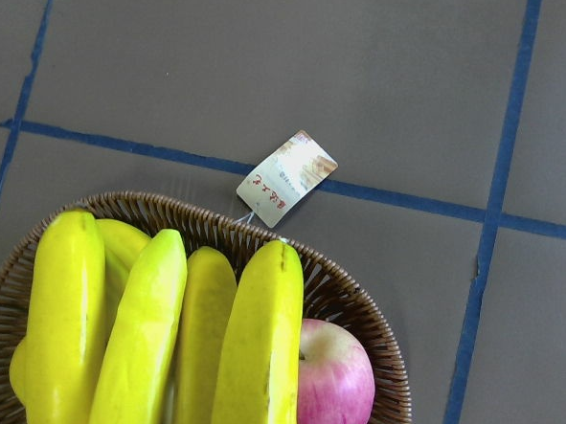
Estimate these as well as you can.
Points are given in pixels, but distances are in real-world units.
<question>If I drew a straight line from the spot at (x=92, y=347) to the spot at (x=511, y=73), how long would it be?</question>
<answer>33.9 cm</answer>
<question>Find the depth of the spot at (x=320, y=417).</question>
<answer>23.6 cm</answer>
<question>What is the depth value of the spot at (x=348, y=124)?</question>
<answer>34.3 cm</answer>
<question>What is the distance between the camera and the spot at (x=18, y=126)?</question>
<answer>39.2 cm</answer>
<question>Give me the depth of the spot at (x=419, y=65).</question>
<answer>33.9 cm</answer>
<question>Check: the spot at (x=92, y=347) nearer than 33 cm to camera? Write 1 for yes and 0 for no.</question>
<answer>1</answer>
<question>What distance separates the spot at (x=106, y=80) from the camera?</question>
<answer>38.3 cm</answer>
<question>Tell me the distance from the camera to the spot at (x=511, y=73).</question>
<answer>32.7 cm</answer>
